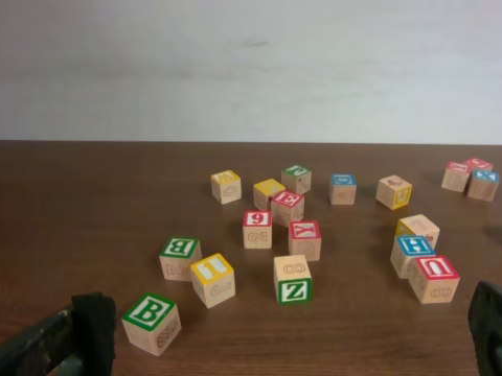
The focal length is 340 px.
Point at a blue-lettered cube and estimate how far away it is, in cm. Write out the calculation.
Location: (412, 247)
Edges: (392, 264), (425, 238)
Size in the image = sqrt((425 - 392)^2 + (264 - 238)^2) = 42 px
Real size ≈ 4.2 cm
Depth = focal length * real size / size in the image = 340 * 4.2 / 42 = 34.0 cm
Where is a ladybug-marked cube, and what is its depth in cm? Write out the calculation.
Location: (152, 324)
Edges: (134, 344), (171, 300)
Size in the image = sqrt((171 - 134)^2 + (344 - 300)^2) = 57 px
Real size ≈ 4.3 cm
Depth = focal length * real size / size in the image = 340 * 4.3 / 57 = 25.6 cm
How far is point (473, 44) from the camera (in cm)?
53.8
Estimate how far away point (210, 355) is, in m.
0.263
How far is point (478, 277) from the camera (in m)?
0.339
